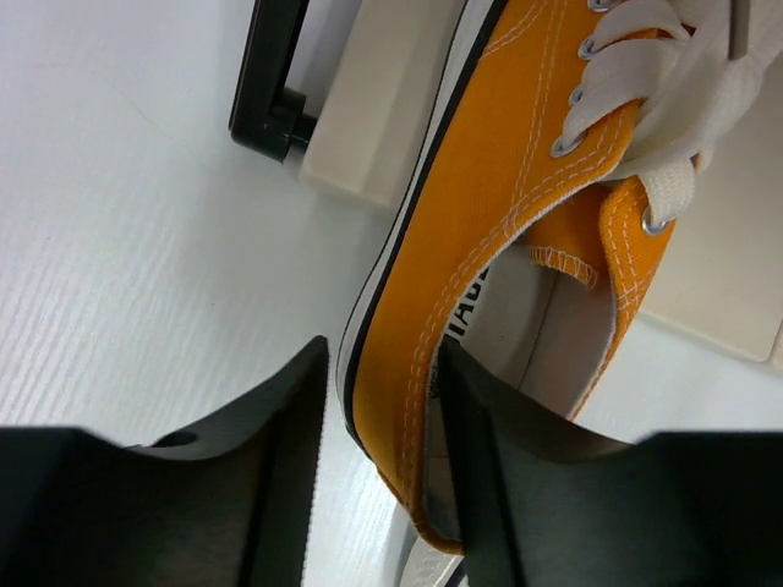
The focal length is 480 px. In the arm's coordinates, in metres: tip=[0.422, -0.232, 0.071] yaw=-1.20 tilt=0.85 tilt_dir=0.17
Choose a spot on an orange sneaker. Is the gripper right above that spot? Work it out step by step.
Orange sneaker: at (489, 232)
Where the gripper would land: (381, 355)
Error right in the picture ≈ 0.016 m
Error up in the picture ≈ 0.035 m
Picture right, in the arm's axes = (cos(yaw), sin(yaw)) = (cos(-1.20), sin(-1.20)) = (0.362, -0.932)
Picture up, in the arm's axes = (-sin(yaw), cos(yaw)) = (0.932, 0.362)
Move = error right × picture right + error up × picture up = 0.016 × (0.362, -0.932) + 0.035 × (0.932, 0.362) = (0.038, -0.002) m
New position = tip + move = (0.422, -0.232) + (0.038, -0.002) = (0.460, -0.234) m
Length of the move = √(0.038² + (-0.002)²) = 0.038 m
Lined up (within 0.02 m)? 0.038 ≥ 0.02, so no
